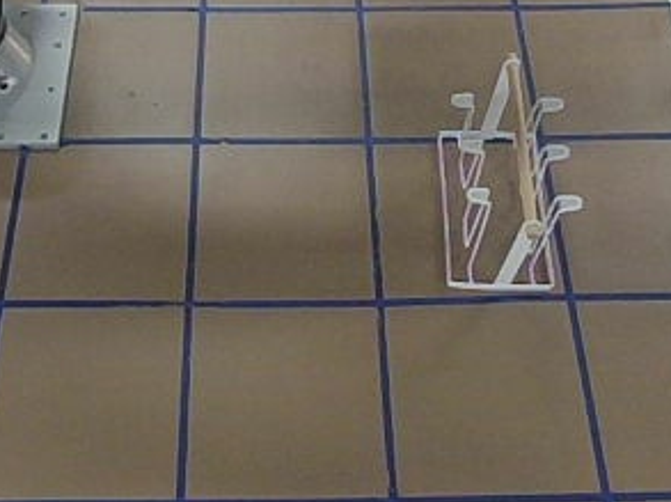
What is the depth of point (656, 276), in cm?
107.7
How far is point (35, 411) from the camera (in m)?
1.001
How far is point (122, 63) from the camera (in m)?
1.255
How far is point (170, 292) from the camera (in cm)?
107.2
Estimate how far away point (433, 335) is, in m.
1.040
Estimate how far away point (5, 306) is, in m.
1.066
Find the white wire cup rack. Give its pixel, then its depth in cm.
(498, 221), 111.7 cm
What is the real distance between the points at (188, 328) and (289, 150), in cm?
29.1
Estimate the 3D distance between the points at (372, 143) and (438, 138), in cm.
9.3
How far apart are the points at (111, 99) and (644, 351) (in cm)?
78.4
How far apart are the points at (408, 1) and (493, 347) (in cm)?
55.8
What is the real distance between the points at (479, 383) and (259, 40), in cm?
58.7
